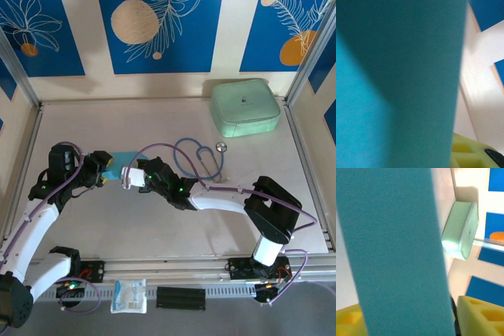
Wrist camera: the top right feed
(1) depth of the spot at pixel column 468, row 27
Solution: 54.8 cm
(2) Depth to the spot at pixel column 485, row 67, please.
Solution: 51.3 cm
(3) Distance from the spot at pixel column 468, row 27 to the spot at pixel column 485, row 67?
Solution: 17.0 cm
